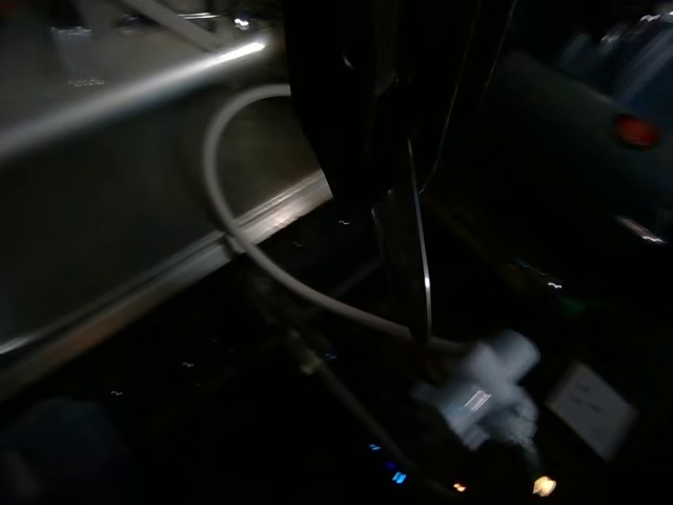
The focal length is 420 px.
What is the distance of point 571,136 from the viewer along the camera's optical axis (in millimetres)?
434

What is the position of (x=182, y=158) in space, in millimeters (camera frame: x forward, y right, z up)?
(427, -158, 104)

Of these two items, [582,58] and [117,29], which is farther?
[582,58]

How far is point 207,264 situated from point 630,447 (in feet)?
1.726

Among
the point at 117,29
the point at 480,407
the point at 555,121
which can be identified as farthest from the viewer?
the point at 555,121

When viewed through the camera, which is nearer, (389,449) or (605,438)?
(389,449)

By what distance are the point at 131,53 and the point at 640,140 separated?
51.5 cm

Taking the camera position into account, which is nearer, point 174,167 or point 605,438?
point 174,167

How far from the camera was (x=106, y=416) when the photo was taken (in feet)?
1.238

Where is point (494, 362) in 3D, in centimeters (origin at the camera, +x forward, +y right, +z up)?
(26.7, 10.2, -6.6)

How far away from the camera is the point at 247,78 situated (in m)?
0.482

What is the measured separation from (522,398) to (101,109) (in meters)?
0.452

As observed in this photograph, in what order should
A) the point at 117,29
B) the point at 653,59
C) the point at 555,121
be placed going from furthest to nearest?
the point at 653,59, the point at 555,121, the point at 117,29

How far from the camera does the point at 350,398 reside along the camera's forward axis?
1.356ft

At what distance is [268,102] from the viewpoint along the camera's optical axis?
0.480 m

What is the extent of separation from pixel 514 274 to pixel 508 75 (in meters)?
0.227

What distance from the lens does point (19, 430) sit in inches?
13.01

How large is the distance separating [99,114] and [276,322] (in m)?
0.274

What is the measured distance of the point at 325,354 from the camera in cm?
40.2

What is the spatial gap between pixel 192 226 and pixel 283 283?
0.102 meters

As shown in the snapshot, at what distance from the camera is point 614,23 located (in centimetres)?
43.2

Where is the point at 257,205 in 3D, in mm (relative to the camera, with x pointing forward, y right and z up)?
(423, -80, 54)

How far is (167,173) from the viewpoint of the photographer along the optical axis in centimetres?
41.6
